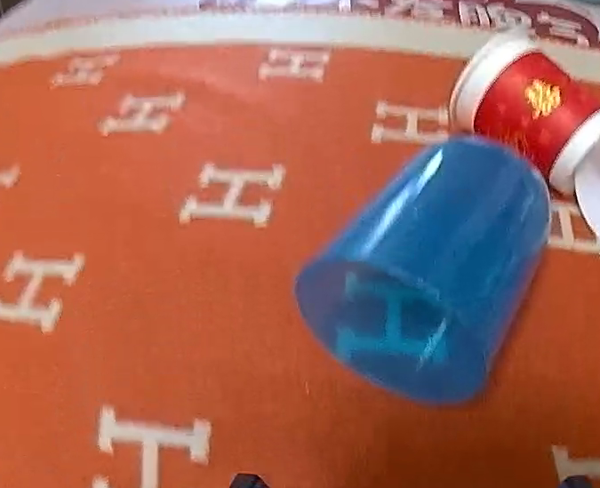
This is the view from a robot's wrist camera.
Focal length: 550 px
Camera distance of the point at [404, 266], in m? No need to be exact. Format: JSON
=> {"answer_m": 0.17}
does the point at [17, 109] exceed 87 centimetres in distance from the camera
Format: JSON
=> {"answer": false}
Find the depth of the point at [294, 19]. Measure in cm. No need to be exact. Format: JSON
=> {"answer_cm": 46}
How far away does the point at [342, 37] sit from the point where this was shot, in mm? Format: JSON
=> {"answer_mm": 426}
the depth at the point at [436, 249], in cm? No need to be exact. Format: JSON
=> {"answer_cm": 17}
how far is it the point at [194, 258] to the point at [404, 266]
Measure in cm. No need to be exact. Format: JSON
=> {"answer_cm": 12}
